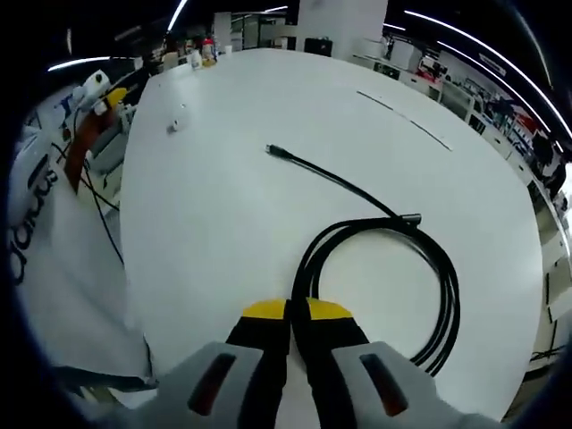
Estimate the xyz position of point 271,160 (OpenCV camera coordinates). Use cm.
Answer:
(-3.0, -7.0, 21.8)

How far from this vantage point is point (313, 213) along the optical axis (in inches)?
7.00

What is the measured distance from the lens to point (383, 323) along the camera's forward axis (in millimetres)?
121

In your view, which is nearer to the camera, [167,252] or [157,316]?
[157,316]

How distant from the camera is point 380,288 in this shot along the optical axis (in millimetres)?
139

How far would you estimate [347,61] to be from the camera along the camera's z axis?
2.125 metres

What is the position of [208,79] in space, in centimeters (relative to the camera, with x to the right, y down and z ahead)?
(-32.6, -51.9, 50.3)

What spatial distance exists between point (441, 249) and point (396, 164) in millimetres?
138

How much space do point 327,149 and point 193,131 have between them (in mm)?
222

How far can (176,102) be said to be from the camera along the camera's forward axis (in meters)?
0.365

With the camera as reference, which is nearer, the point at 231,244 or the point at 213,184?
the point at 231,244

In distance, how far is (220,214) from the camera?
170 millimetres

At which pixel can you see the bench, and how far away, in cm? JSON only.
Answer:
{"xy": [223, 206], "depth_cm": 17.6}

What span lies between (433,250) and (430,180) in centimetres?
12.9

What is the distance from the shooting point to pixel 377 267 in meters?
0.149

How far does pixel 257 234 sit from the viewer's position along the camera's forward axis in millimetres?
161

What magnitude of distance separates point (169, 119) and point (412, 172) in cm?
47.4

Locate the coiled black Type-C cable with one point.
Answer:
[429, 268]

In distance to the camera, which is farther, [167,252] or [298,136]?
[298,136]
